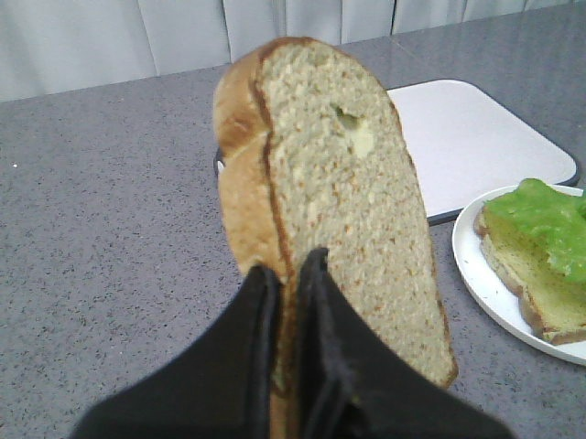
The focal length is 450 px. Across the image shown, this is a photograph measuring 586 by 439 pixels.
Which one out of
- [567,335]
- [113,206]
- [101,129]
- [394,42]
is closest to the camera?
[567,335]

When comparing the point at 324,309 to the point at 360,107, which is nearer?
the point at 324,309

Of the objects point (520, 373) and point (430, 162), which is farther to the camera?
point (430, 162)

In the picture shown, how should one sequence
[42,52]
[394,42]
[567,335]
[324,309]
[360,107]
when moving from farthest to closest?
[394,42]
[42,52]
[567,335]
[360,107]
[324,309]

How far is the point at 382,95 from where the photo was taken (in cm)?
17.5

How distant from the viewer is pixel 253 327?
0.087 m

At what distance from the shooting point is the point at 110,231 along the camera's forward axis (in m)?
0.434

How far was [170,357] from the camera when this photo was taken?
0.330m

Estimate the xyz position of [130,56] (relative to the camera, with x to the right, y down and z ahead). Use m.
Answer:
(-0.240, -0.211, 0.665)

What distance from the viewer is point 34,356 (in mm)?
336

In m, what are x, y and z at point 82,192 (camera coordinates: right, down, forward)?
(-0.225, -0.007, 0.482)

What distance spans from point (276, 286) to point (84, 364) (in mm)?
279

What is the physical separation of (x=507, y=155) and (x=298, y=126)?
0.420 metres

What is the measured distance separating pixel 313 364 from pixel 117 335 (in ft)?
0.988

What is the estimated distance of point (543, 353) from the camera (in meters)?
0.315

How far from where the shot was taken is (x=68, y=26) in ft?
2.030

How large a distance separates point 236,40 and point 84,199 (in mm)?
355

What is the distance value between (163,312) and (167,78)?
1.432ft

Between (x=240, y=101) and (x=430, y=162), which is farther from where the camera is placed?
(x=430, y=162)

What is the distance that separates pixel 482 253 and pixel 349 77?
273 millimetres

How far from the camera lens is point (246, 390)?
0.065m

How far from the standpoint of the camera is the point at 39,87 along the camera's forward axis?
0.658 metres

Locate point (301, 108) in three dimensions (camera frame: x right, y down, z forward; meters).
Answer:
(0.002, -0.028, 0.136)
